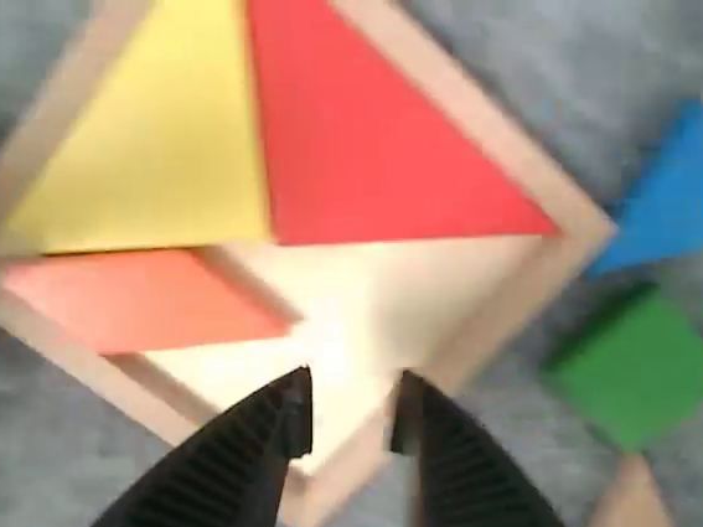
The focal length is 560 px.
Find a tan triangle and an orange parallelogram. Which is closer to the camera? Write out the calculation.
Tan triangle: at (627, 522), depth ≈ 16.5 cm
Orange parallelogram: at (133, 304), depth ≈ 14.3 cm
Depths: 14.3 < 16.5
Answer: orange parallelogram
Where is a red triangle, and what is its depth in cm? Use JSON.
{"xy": [368, 150], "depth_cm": 13.1}
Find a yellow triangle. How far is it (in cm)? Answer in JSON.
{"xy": [158, 150], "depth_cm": 13.0}
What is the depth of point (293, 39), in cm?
12.4
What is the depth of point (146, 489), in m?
0.088
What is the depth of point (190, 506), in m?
0.087
